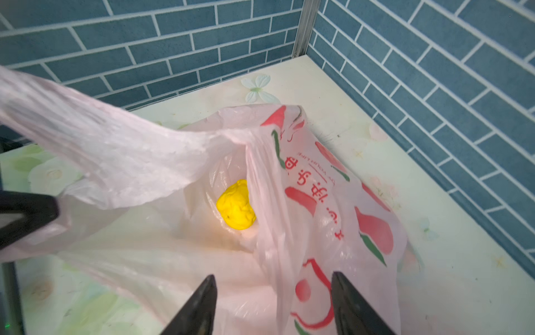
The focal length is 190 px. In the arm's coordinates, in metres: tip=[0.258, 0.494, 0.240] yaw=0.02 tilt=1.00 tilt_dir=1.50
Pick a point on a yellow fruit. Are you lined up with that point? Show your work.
Yellow fruit: pixel (235, 208)
Going straight down, the gripper lands at: (249, 289)
Gap right in the image ≈ -0.028 m
Gap up in the image ≈ 0.094 m
Image right, in the arm's axes = (cos(yaw), sin(yaw)) = (cos(0.02), sin(0.02)) = (1.000, 0.020)
Image up, in the arm's axes = (-sin(yaw), cos(yaw)) = (-0.020, 1.000)
Move = gap right × image right + gap up × image up = -0.028 × (1.000, 0.020) + 0.094 × (-0.020, 1.000) = (-0.030, 0.093) m
Target = tip + move = (0.258, 0.494) + (-0.030, 0.093) = (0.228, 0.587) m
Length of the move = √((-0.030)² + 0.093²) = 0.098 m
Lined up (within 0.02 m)? 0.098 ≥ 0.02, so no
